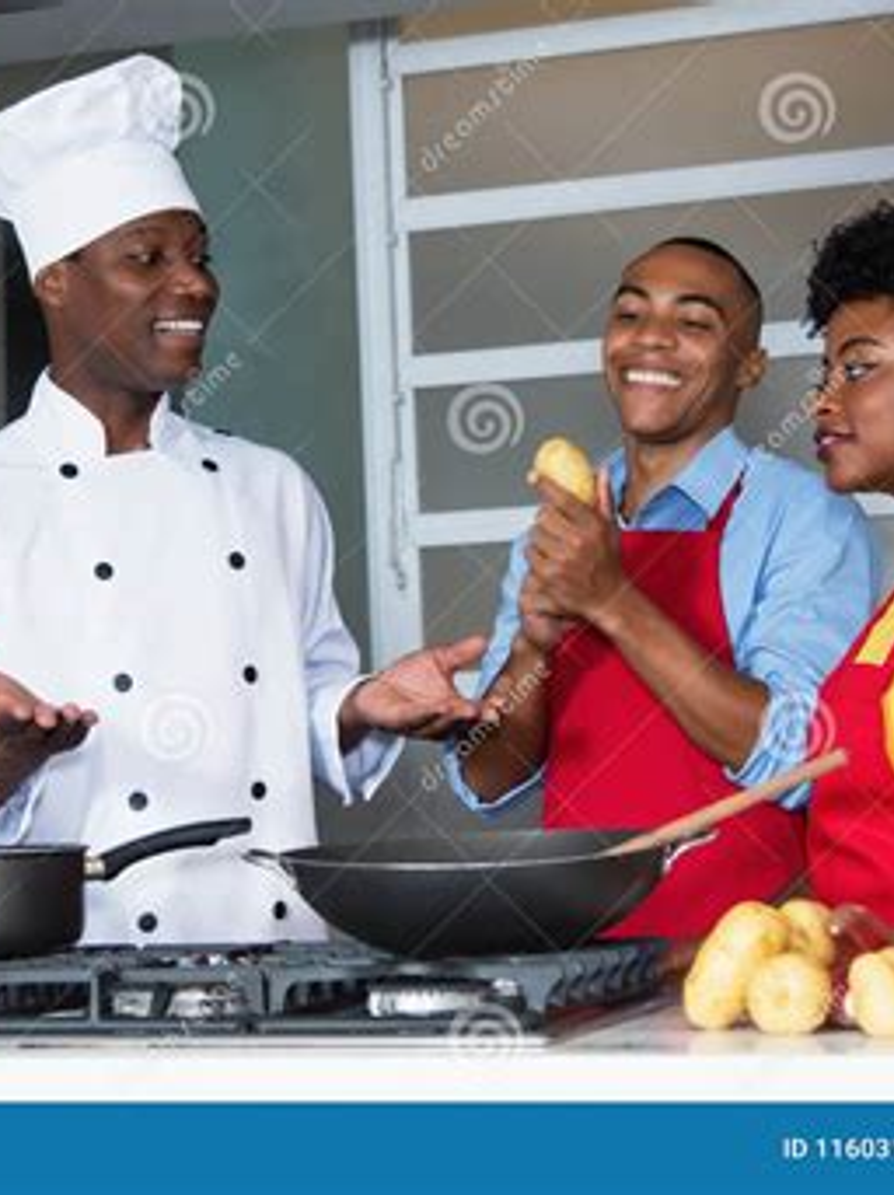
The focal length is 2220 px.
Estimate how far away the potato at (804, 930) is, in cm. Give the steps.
Opposite edges: (812, 900), (812, 960)
True size across the view ≈ 4.4 cm
Size in the image = 960 − 900 = 60 px
Distance = focal length × true size / size in the image = 2220 × 4.4 / 60 = 162.8 cm
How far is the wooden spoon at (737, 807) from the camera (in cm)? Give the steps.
Opposite edges: (618, 856), (846, 755)
True size across the view ≈ 18.9 cm
Size in the image = √((846 − 618)² + (856 − 755)²) = 249 px
Distance = focal length × true size / size in the image = 2220 × 18.9 / 249 = 168.5 cm
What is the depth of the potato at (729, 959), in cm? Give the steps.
Opposite edges: (769, 905), (695, 1028)
True size across the view ≈ 10.4 cm
Size in the image = √((769 − 695)² + (1028 − 905)²) = 144 px
Distance = focal length × true size / size in the image = 2220 × 10.4 / 144 = 160.3 cm
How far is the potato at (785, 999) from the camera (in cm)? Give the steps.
Opposite edges: (746, 996), (834, 996)
True size across the view ≈ 6.2 cm
Size in the image = 834 − 746 = 88 px
Distance = focal length × true size / size in the image = 2220 × 6.2 / 88 = 156.4 cm
